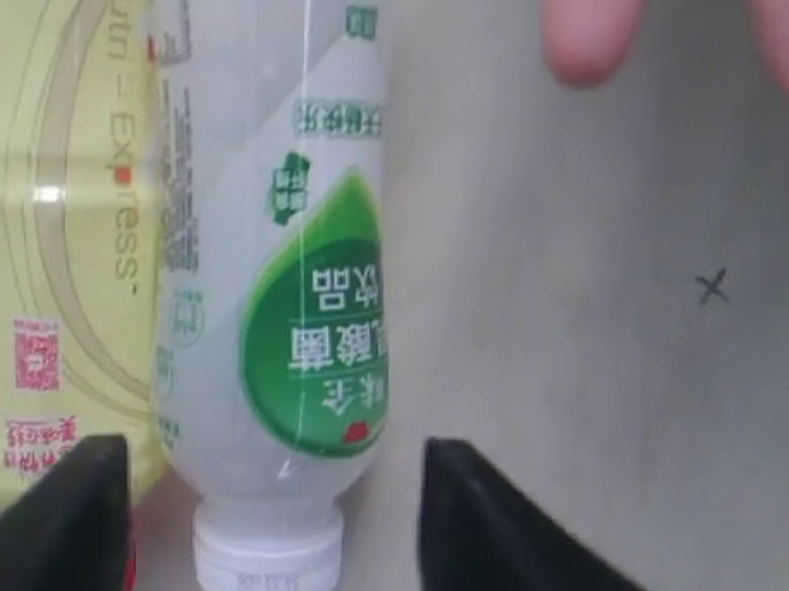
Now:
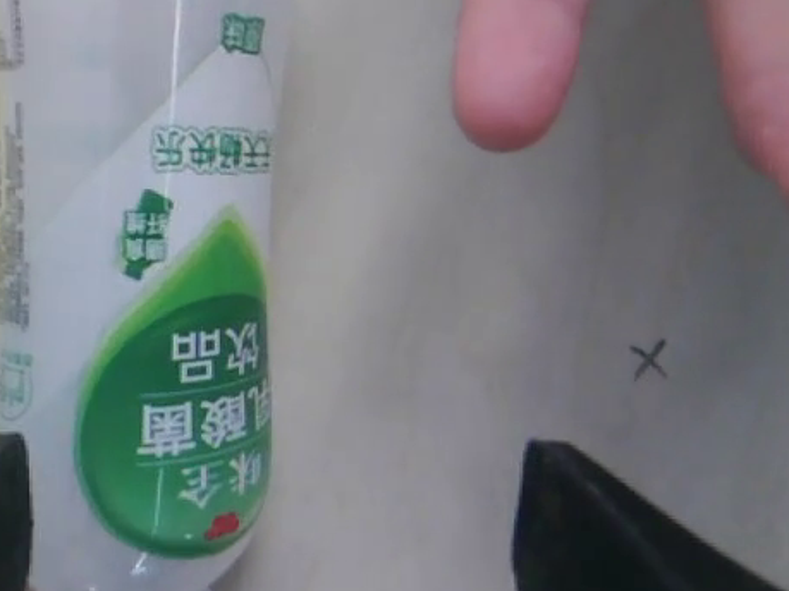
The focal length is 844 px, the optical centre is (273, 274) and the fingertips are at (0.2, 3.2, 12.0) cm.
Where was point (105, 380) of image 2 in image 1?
[261, 308]
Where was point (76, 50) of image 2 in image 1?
[234, 42]
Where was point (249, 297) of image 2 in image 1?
[370, 242]
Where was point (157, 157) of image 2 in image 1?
[297, 125]
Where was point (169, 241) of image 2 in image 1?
[308, 194]
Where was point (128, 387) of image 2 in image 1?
[279, 314]
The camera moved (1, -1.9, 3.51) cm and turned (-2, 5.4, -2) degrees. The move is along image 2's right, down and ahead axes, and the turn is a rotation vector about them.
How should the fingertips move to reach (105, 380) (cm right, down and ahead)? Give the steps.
Same point in image 1: (261, 308)
Lens distortion: small
With the camera's turn undone = (261, 308) rotated by (2, -5.4, 2) degrees = (180, 277)
Disparity in y = 277 - 380 = -103 px
Pixels from centre = 277 - 274 = 3 px
Depth = (focal length × move down - pixels from centre × move ahead) / disparity = (844 × (-1.9) - 3 × 3.51) / (-103) = (-1603.6 - 10.53) / (-103) = -1614.13 / (-103) = 15.7 cm
Right of the camera = (x - centre x) × depth / focal length = (105 - 273) × 15.7 / 844 = -3.1 cm
Down from the camera = (y - centre y) × depth / focal length = (380 - 274) × 15.7 / 844 = 2.0 cm
From the fingertips = (right, down, depth) - fingertips = (-3.1, 2.0, 15.7) - (0.2, 3.2, 12.0) = (-3.3, -1.2, 3.7) cm
Is that point where the fingertips would close? no
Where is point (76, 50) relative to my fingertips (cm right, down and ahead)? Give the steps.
Same point in image 1: (234, 42)
Lens distortion: small
With the camera's turn undone = (234, 42) rotated by (2, -5.4, 2) degrees = (162, 5)
Disparity in x = 162 - 76 = 86 px
Pixels from centre = 162 - 273 = -111 px
Depth = (focal length × move right - pixels from centre × move ahead) / disparity = (844 × 1 - (-111) × 3.51) / 86 = (844 - (-389.61)) / 86 = 1233.61 / 86 = 14.3 cm
Right of the camera = (x - centre x) × depth / focal length = (76 - 273) × 14.3 / 844 = -3.3 cm
Down from the camera = (y - centre y) × depth / focal length = (50 - 274) × 14.3 / 844 = -3.8 cm
From the fingertips = (right, down, depth) - fingertips = (-3.3, -3.8, 14.3) - (0.2, 3.2, 12.0) = (-3.5, -7.0, 2.3) cm
Is that point where the fingertips would close? no
